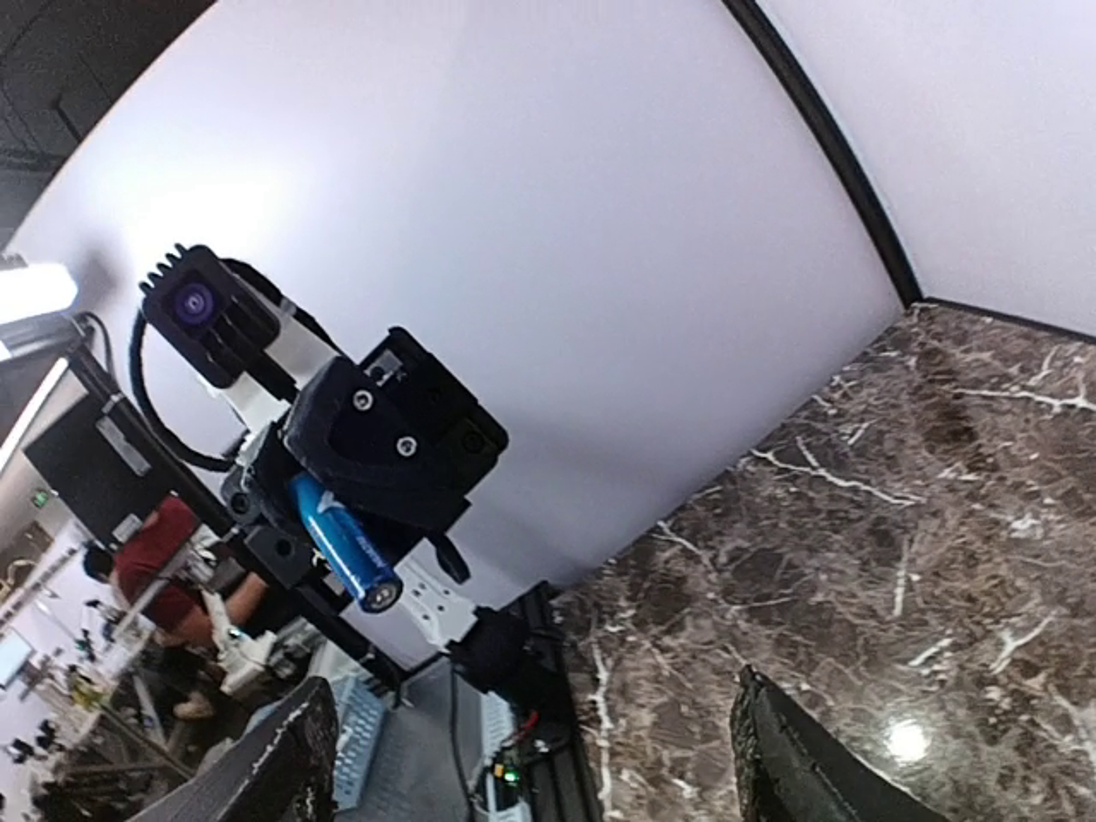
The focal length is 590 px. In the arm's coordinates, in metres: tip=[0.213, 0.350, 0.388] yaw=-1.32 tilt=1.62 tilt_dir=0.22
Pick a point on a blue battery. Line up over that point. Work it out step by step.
Blue battery: pixel (346, 540)
Spot straight below the gripper: below the picture
Gap right in the picture ≈ -0.027 m
Gap up in the picture ≈ 0.035 m
Picture right, in the arm's axes = (cos(yaw), sin(yaw)) = (cos(-1.32), sin(-1.32)) = (0.248, -0.969)
Picture up, in the arm's axes = (-sin(yaw), cos(yaw)) = (0.969, 0.248)
Move = gap right × picture right + gap up × picture up = -0.027 × (0.248, -0.969) + 0.035 × (0.969, 0.248) = (0.027, 0.035) m
Target = tip + move = (0.213, 0.350) + (0.027, 0.035) = (0.240, 0.385) m
Length of the move = √(0.027² + 0.035²) = 0.044 m
Lined up before moving (within 0.02 m)? 0.044 ≥ 0.02, so no
